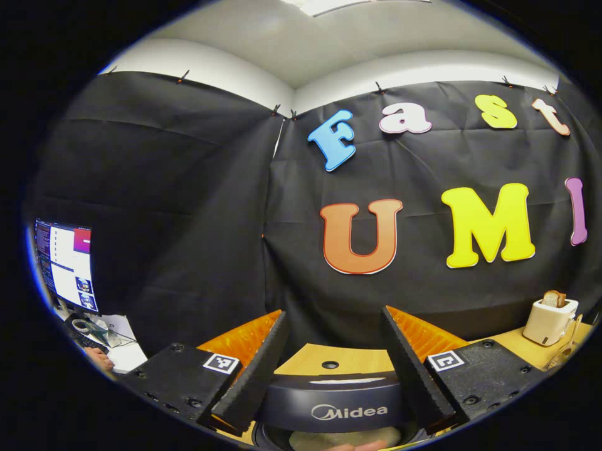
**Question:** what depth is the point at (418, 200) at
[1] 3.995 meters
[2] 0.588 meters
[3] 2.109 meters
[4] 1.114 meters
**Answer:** [2] 0.588 meters

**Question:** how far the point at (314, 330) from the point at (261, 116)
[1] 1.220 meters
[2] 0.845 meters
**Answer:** [1] 1.220 meters

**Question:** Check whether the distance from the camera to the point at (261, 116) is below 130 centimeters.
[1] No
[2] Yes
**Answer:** [2] Yes

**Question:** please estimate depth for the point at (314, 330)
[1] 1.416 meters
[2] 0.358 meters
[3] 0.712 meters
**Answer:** [3] 0.712 meters

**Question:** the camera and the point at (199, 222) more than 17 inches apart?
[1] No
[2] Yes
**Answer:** [2] Yes

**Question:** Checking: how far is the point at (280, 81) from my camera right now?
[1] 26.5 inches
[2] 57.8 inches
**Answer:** [2] 57.8 inches

